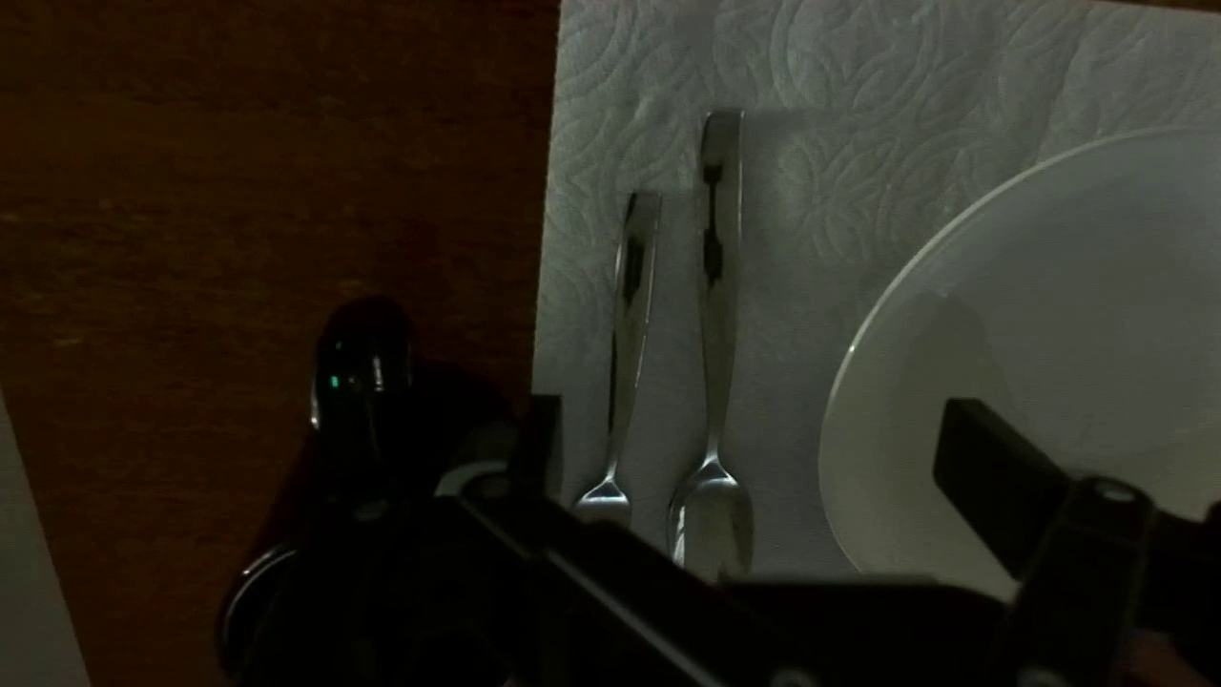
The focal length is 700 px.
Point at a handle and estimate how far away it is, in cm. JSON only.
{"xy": [722, 125], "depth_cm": 23.1}
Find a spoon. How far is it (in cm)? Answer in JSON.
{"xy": [604, 504], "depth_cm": 28.6}
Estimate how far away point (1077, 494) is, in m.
0.12
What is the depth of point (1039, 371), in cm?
28.4
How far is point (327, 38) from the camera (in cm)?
20.8
